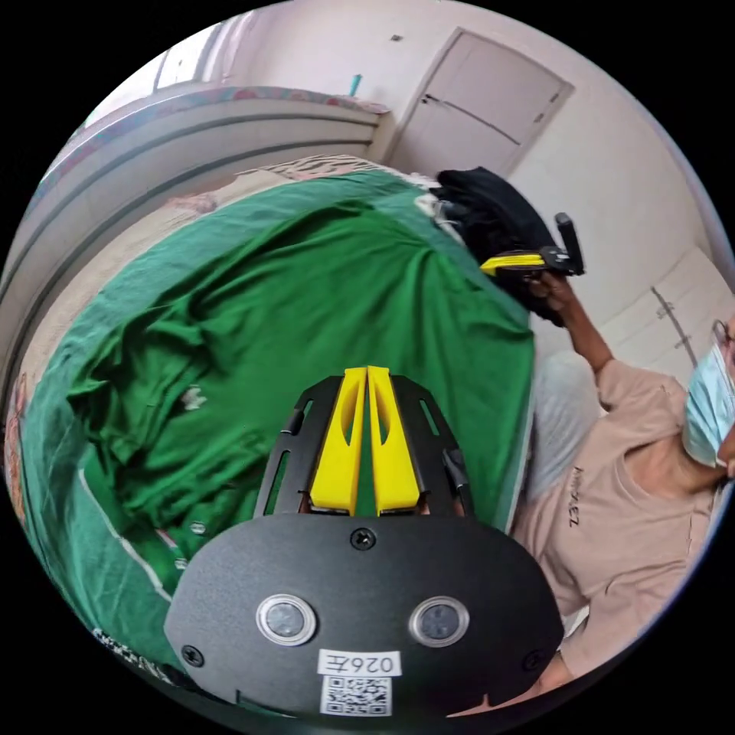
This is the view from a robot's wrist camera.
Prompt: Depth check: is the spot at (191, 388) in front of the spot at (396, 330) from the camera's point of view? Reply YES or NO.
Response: YES

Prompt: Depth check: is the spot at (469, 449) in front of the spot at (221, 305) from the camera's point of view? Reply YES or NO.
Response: NO

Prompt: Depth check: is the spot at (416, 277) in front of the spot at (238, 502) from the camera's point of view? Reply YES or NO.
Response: NO

